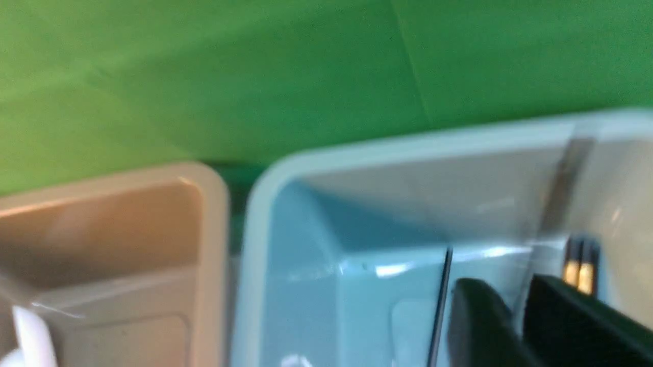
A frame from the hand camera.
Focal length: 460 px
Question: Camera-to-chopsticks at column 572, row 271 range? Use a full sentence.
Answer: The distance from the camera to the chopsticks at column 572, row 271 is 0.264 metres.

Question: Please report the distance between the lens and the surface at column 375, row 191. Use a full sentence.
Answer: The surface at column 375, row 191 sits 0.253 metres from the camera.

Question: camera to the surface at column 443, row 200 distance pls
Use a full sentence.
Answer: The surface at column 443, row 200 is at a depth of 0.255 metres.

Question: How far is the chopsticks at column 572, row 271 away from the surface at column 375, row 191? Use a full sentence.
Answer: A string stretched from the chopsticks at column 572, row 271 to the surface at column 375, row 191 would measure 0.122 metres.

